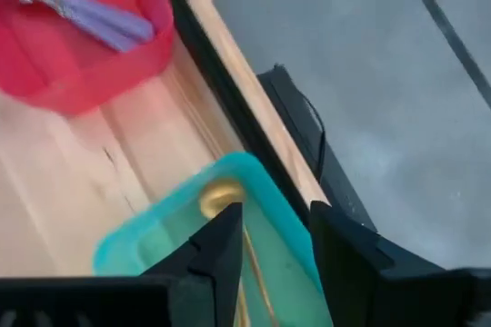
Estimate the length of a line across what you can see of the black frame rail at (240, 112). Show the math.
Physical size ≈ 2.2 cm
Edges: (228, 120), (249, 108)
Size in pixels = √((249 - 228)² + (120 - 108)²) = 24 px
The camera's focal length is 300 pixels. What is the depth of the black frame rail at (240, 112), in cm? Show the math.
Distance from the camera = focal length · physical size / size in pixels = 300 · 2.2 / 24 = 27.5 cm
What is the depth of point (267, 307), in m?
0.25
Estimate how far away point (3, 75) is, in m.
0.20
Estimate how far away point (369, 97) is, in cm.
126.1
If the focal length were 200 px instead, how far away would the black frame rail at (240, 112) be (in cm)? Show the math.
Distance from the camera = focal length · physical size / size in pixels = 200 · 2.2 / 24 = 18.3 cm
